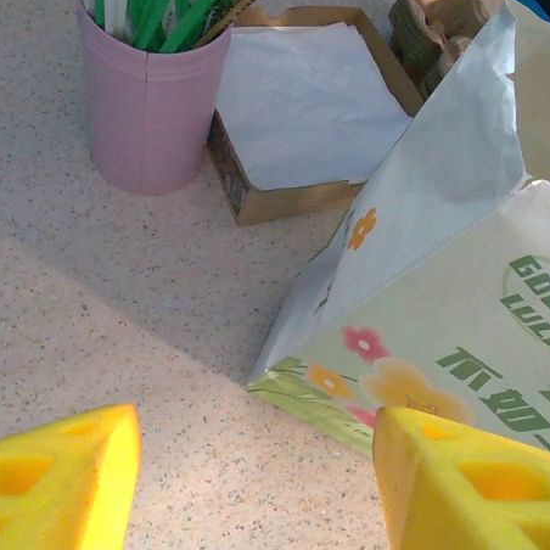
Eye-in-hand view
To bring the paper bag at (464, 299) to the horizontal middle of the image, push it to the left.
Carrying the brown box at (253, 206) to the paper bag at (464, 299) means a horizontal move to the right in the frame.
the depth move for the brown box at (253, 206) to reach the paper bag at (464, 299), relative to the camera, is closer
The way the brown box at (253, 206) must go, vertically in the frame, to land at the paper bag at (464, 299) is down.
